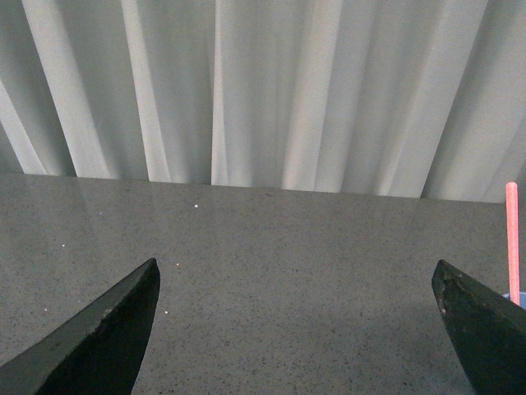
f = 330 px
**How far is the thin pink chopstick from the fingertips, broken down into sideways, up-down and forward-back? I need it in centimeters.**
Right by 23.2 cm; down by 15.1 cm; forward by 15.4 cm

